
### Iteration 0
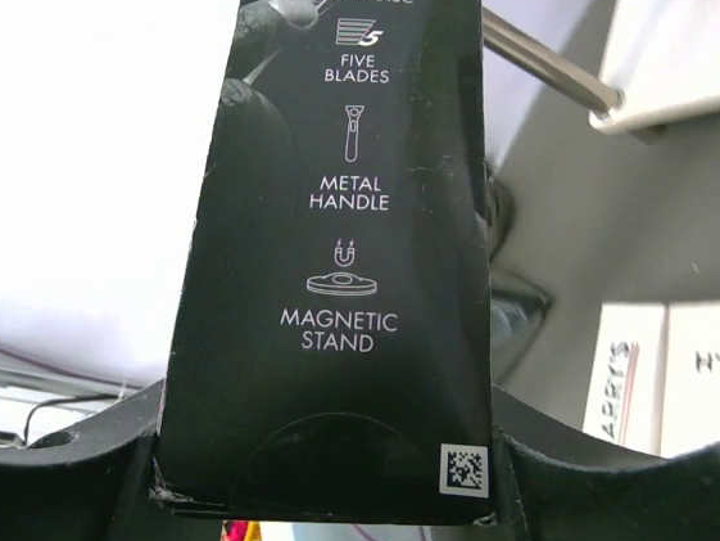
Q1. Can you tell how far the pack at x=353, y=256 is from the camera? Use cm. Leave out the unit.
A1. 9.3

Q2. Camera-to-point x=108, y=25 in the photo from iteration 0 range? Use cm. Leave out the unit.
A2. 55.6

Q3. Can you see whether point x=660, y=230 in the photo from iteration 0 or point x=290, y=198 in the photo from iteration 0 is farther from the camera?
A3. point x=660, y=230 in the photo from iteration 0


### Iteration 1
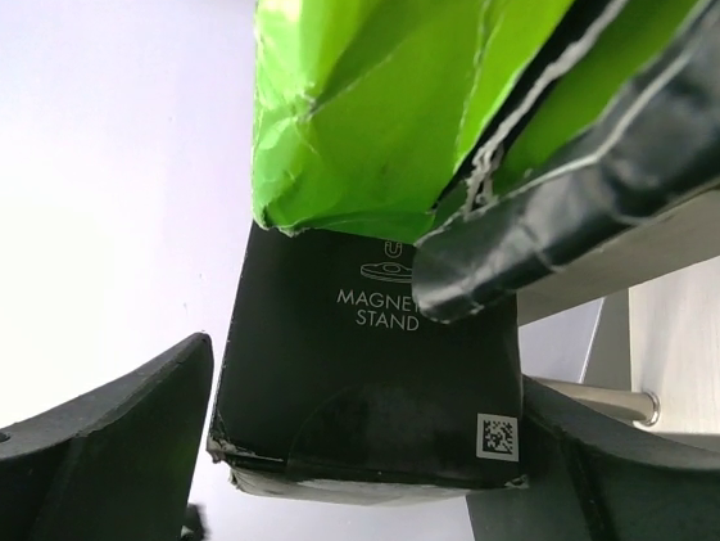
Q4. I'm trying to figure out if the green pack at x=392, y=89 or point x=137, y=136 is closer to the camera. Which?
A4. green pack at x=392, y=89

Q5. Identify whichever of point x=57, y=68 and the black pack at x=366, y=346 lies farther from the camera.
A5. point x=57, y=68

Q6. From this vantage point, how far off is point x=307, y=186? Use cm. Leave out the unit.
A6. 6.4


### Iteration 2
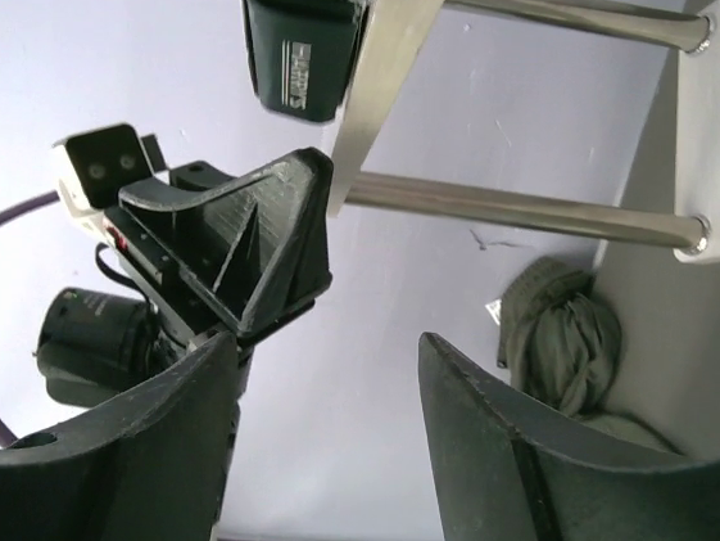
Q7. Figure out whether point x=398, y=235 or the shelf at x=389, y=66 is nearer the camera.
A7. shelf at x=389, y=66

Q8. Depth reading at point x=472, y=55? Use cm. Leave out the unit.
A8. 57.8

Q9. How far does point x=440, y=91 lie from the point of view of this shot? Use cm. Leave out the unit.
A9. 58.9


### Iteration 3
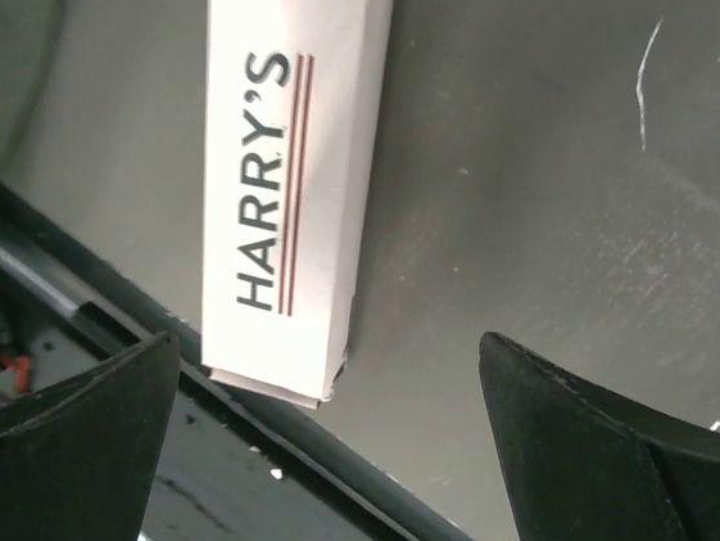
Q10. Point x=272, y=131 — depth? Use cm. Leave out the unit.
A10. 17.5

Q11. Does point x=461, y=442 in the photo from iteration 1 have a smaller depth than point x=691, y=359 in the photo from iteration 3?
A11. yes

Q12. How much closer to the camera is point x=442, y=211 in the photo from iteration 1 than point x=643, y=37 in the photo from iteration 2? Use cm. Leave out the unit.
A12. 32.6

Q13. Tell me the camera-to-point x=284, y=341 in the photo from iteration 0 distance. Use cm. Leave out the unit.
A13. 8.8

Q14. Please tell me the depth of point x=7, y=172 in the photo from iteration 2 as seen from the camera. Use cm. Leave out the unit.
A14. 57.7

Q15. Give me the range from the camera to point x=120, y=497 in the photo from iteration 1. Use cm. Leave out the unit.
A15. 8.2

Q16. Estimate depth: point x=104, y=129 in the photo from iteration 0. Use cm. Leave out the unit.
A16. 60.6

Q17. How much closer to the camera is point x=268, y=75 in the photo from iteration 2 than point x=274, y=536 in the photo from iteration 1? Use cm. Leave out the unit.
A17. 56.5

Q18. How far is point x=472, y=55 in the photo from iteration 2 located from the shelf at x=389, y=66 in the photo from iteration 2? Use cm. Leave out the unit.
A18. 48.4

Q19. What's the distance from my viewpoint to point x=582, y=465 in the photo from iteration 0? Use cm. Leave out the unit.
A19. 9.0

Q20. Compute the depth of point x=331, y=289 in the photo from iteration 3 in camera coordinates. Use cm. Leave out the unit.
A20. 18.9

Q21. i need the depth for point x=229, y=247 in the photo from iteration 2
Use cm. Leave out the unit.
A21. 22.7

